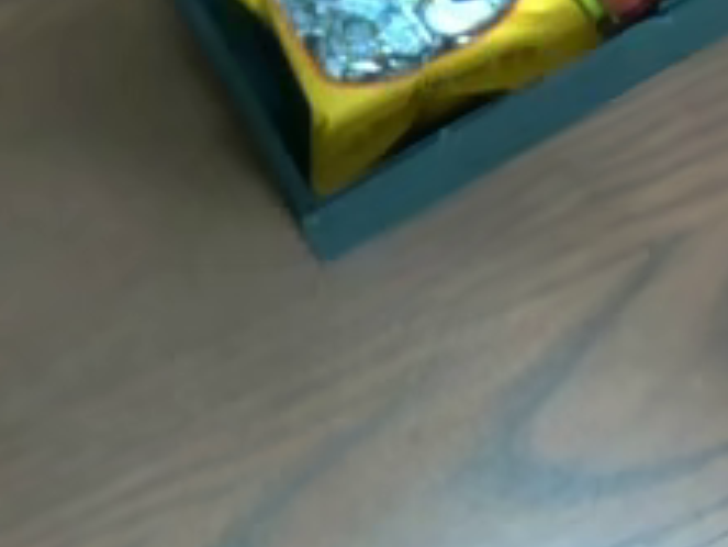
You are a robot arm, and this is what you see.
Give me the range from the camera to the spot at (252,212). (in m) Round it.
I'd estimate 0.38 metres.
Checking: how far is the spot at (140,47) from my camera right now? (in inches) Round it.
I'd estimate 15 inches.
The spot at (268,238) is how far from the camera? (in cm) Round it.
That's 38 centimetres.
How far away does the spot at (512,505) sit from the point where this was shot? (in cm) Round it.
36 centimetres.
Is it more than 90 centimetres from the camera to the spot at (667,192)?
No.
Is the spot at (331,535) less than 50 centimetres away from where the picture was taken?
Yes.
